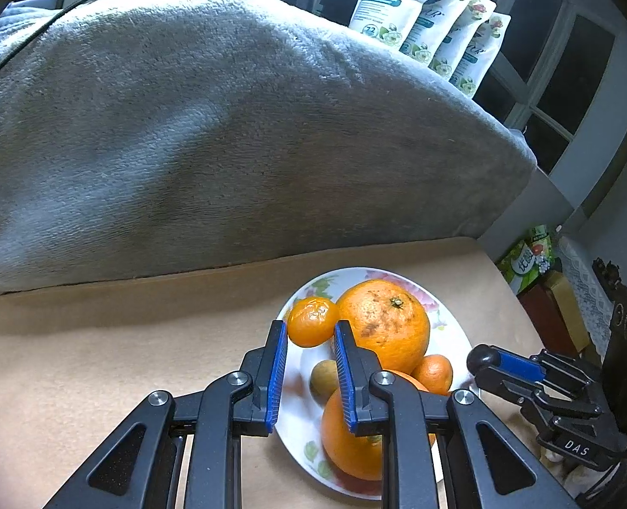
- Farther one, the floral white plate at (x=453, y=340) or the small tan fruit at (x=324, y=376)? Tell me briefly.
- The floral white plate is more distant.
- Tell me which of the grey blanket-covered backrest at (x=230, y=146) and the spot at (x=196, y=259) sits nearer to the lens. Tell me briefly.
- The grey blanket-covered backrest at (x=230, y=146) is nearer.
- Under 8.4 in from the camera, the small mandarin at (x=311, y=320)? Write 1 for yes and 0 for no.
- 1
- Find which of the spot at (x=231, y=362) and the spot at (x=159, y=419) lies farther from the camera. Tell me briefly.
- The spot at (x=231, y=362) is deeper.
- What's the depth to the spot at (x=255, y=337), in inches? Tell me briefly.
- Somewhere near 6.9 in.
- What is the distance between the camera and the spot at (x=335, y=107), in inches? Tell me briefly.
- It's about 4.9 in away.
